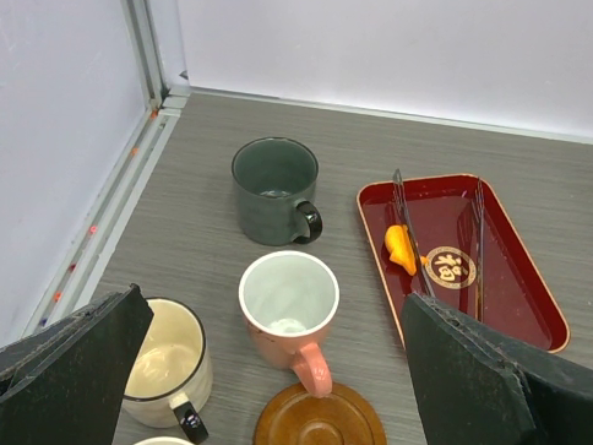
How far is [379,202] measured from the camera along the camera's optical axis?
0.58 metres

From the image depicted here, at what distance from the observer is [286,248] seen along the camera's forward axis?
1.763 feet

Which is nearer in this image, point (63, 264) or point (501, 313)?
point (501, 313)

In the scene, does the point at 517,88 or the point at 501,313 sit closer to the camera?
the point at 501,313

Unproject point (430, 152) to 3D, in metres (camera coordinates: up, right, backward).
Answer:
(0.092, 0.178, -0.649)

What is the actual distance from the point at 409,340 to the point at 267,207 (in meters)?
0.35

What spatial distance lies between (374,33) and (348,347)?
409 mm

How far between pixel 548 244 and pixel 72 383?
0.57m

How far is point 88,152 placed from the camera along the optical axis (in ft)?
1.94

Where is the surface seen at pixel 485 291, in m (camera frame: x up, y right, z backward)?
(-0.073, 0.200, -0.510)

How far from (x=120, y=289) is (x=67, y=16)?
0.30 m

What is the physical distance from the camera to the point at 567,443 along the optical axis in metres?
0.07

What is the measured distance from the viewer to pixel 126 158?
66.4 cm

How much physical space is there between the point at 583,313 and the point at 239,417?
1.204 ft

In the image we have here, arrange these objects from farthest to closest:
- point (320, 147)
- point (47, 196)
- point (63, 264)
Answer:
point (320, 147), point (63, 264), point (47, 196)

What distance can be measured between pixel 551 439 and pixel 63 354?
89mm

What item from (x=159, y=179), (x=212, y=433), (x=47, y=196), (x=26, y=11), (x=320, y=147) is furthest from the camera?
(x=320, y=147)

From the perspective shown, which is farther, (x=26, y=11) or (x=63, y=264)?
(x=63, y=264)

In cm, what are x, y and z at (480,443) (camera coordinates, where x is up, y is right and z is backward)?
(-4.4, 3.7, -9.4)

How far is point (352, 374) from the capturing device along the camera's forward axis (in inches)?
17.63

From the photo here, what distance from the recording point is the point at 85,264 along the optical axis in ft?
1.82

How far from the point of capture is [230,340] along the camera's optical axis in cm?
46.6

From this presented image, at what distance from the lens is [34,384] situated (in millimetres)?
82
